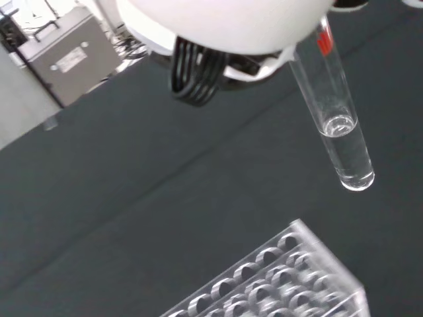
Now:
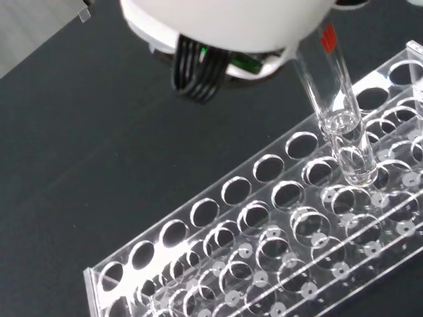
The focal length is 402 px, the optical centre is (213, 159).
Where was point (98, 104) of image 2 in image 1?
[62, 215]
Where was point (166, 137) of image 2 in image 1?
[122, 253]
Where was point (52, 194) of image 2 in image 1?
[16, 299]
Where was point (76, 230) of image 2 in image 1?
out of view
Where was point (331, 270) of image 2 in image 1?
out of view
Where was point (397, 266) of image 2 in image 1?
out of view
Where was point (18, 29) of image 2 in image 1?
out of view
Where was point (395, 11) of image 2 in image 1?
[297, 170]
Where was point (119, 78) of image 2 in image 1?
[82, 192]
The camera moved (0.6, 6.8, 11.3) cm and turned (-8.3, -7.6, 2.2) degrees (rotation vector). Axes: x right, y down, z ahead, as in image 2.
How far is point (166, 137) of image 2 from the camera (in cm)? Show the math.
Match in image 1: (122, 253)
Lens distortion: small
Corrected for the turn = (122, 253) rotated by (8.3, 7.6, -2.2) degrees = (181, 194)
Parallax in y = 194 − 137 = 57 px
Pixels from centre = 194 − 159 = 35 px
Depth = (focal length × move down − pixels from centre × move ahead) / parallax = (402 × 6.8 − 35 × 11.3) / 57 = (2733.6 − 395.5) / 57 = 2338.1 / 57 = 41.0 cm
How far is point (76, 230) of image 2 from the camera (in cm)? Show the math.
Match in image 1: out of view, so can't triangulate
Depth by eye ≈ 39.6 cm
